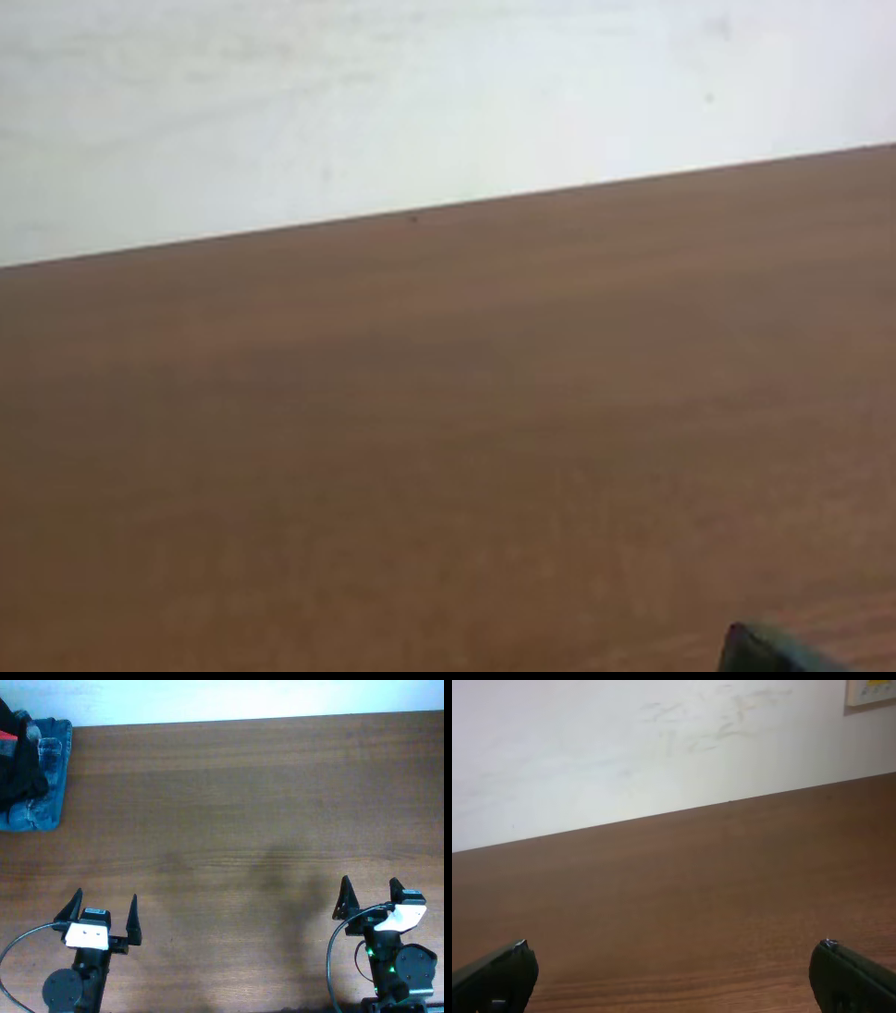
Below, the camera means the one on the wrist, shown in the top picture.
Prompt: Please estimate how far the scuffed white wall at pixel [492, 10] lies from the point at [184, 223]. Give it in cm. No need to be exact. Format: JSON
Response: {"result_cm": 24}

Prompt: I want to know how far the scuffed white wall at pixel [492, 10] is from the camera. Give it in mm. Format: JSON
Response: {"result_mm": 616}

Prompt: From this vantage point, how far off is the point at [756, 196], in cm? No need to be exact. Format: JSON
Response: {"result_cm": 68}

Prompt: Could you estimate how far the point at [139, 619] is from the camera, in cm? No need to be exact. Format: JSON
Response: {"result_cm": 33}

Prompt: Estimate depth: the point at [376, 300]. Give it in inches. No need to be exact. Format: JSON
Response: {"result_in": 22}

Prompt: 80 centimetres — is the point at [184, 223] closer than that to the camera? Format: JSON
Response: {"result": true}

